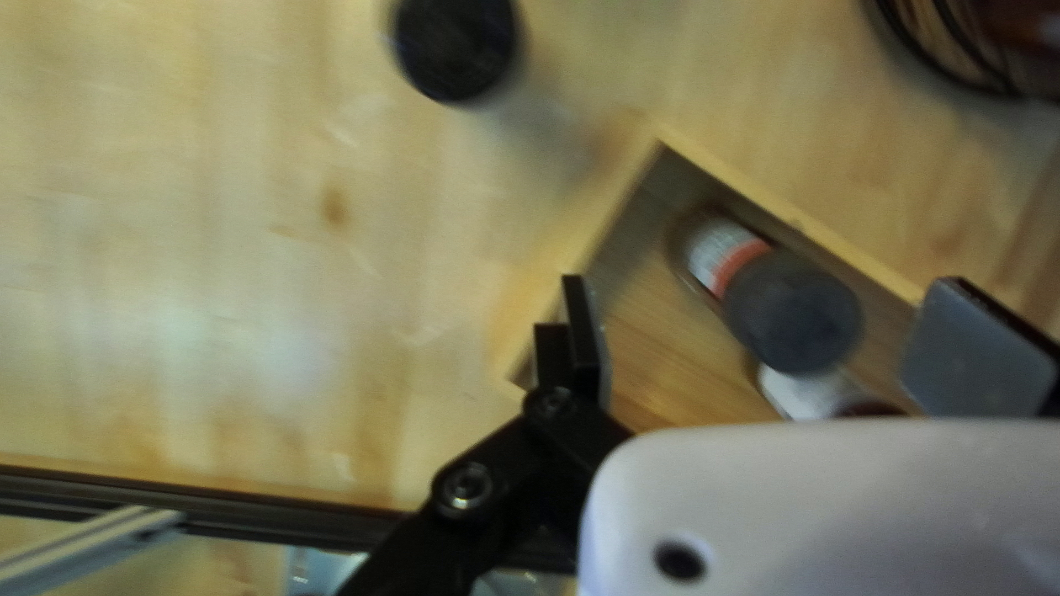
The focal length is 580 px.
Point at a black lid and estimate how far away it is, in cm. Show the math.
Pixel: (454, 33)
Opposite edges: (395, 51), (517, 51)
Span in pixels = 517 - 395 = 122 px
Physical span: about 3.9 cm
Depth = focal length * physical span / span in pixels = 580 * 3.9 / 122 = 18.5 cm
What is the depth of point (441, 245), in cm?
32.3
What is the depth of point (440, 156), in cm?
30.5
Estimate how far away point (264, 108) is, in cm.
28.9
